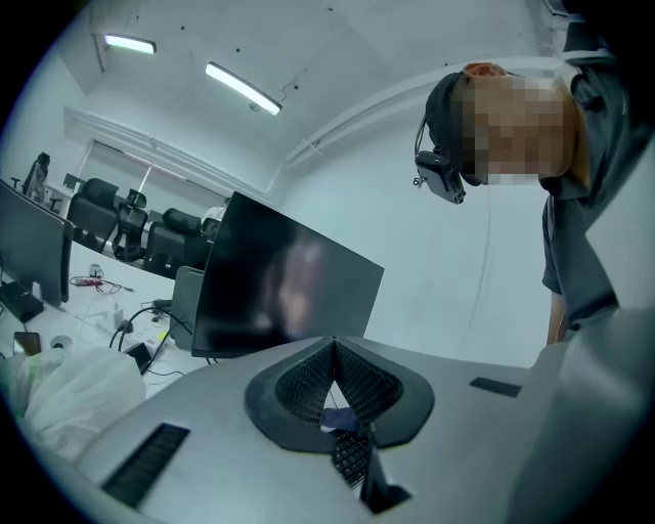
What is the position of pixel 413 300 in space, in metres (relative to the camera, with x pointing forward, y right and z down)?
(0.830, 0.506, 0.223)

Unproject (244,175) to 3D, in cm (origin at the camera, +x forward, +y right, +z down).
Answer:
(220.8, -141.4, -146.9)

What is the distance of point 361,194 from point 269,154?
2.11m

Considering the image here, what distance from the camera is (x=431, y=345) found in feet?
2.23

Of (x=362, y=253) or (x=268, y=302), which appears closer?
(x=268, y=302)

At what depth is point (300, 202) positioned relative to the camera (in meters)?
2.31

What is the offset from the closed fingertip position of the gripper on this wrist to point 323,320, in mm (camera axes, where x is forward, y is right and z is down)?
(330, -21, 119)

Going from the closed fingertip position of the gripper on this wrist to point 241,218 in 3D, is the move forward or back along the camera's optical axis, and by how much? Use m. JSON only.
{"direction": "forward", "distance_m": 0.154}

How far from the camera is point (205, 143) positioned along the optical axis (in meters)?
1.68

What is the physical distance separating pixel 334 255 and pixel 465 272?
0.76 meters

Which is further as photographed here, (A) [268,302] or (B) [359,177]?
(B) [359,177]

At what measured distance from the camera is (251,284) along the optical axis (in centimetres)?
29.5

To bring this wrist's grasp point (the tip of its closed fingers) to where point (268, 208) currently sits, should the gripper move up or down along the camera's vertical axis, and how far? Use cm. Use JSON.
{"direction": "up", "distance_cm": 16.5}

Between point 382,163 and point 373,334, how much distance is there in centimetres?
155.0

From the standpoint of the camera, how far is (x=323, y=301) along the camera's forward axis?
42.6 cm

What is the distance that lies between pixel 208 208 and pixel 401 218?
3138mm

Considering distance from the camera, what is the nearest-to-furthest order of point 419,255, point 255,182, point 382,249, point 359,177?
point 419,255
point 382,249
point 359,177
point 255,182

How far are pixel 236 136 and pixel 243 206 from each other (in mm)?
2954

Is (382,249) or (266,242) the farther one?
(382,249)

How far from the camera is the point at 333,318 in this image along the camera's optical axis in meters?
0.46

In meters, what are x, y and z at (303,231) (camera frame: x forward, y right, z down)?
(0.354, -0.058, -0.072)

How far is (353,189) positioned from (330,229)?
0.50m

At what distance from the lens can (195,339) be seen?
23.4cm

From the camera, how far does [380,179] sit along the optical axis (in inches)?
51.58

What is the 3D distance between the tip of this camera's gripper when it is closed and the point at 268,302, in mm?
259

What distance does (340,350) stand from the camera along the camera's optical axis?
95 mm

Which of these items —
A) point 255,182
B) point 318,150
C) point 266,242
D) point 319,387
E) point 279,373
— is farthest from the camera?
point 255,182
